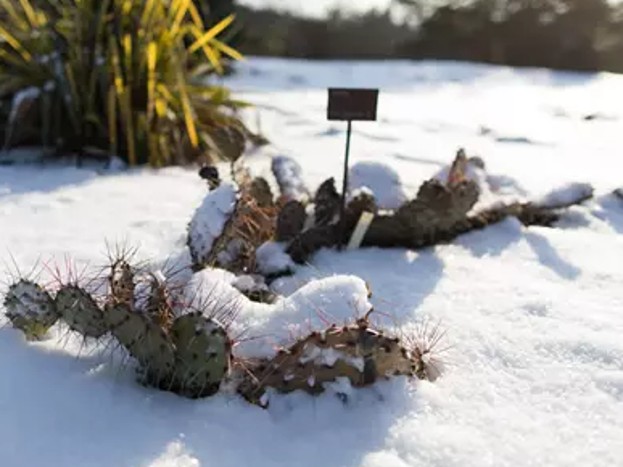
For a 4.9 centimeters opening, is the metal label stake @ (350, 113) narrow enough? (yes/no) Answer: no
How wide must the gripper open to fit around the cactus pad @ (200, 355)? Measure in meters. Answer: approximately 0.067 meters
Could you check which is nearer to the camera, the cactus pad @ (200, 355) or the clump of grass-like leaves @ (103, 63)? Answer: the cactus pad
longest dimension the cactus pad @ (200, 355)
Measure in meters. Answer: approximately 0.105 meters
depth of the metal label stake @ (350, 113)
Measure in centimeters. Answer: approximately 150.0 centimeters
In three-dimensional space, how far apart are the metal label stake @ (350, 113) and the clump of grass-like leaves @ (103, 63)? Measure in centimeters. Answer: approximately 96.7 centimeters
